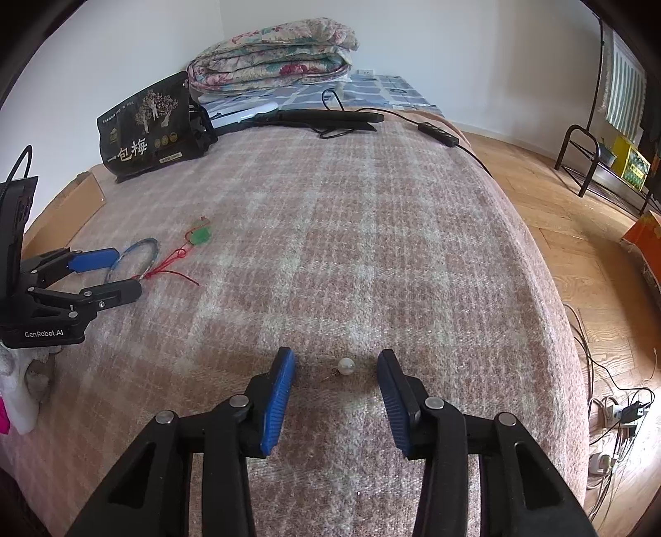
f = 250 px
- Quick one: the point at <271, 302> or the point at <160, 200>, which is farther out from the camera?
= point at <160, 200>
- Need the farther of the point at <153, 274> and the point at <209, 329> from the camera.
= point at <153, 274>
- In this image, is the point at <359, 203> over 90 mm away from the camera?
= Yep.
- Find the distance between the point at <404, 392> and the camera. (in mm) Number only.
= 79
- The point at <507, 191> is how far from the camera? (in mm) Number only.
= 821
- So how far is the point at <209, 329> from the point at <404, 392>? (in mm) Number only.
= 116
